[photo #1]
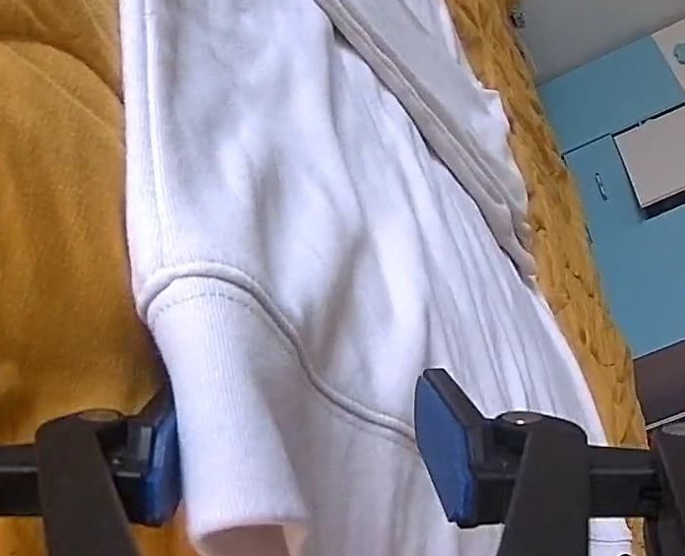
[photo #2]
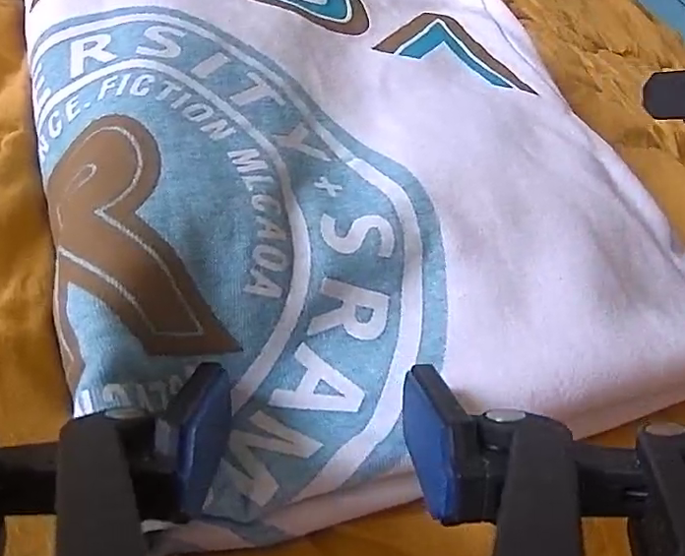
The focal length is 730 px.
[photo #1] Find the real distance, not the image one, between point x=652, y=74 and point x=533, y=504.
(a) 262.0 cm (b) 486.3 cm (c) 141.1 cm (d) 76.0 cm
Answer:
a
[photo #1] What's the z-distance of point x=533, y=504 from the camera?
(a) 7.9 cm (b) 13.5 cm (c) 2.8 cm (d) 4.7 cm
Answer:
a
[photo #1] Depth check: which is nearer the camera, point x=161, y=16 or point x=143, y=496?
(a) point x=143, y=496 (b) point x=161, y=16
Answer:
a
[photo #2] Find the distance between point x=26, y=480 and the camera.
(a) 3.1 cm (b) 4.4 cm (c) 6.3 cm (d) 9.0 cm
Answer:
d
